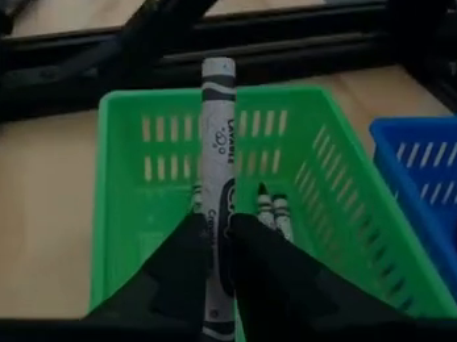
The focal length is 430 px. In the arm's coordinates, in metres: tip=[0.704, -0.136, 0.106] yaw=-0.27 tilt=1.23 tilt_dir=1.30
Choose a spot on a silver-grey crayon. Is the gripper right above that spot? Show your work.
Silver-grey crayon: pixel (216, 146)
Going straight down, the gripper lands at: (226, 235)
Error right in the picture ≈ -0.003 m
Error up in the picture ≈ 0.007 m
Picture right, in the arm's axes = (cos(yaw), sin(yaw)) = (cos(-0.27), sin(-0.27)) = (0.964, -0.267)
Picture up, in the arm's axes = (-sin(yaw), cos(yaw)) = (0.267, 0.964)
Move = error right · picture right + error up · picture up = -0.003 · (0.964, -0.267) + 0.007 · (0.267, 0.964) = (-0.001, 0.008) m
Goal = tip + move = (0.704, -0.136) + (-0.001, 0.008) = (0.703, -0.128) m
Length of the move = √((-0.001)² + 0.008²) = 0.008 m
Lined up (within 0.02 m)? 0.008 < 0.02, so yes
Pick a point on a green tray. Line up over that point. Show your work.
Green tray: pixel (157, 146)
Going straight down, the gripper lands at: (226, 235)
Error right in the picture ≈ -0.026 m
Error up in the picture ≈ 0.098 m
Picture right, in the arm's axes = (cos(yaw), sin(yaw)) = (cos(-0.27), sin(-0.27)) = (0.964, -0.267)
Picture up, in the arm's axes = (-sin(yaw), cos(yaw)) = (0.267, 0.964)
Move = error right · picture right + error up · picture up = -0.026 · (0.964, -0.267) + 0.098 · (0.267, 0.964) = (0.001, 0.101) m
Goal = tip + move = (0.704, -0.136) + (0.001, 0.101) = (0.705, -0.035) m
Length of the move = √(0.001² + 0.101²) = 0.101 m
Already lined up (within 0.02 m)? 0.101 ≥ 0.02, so no
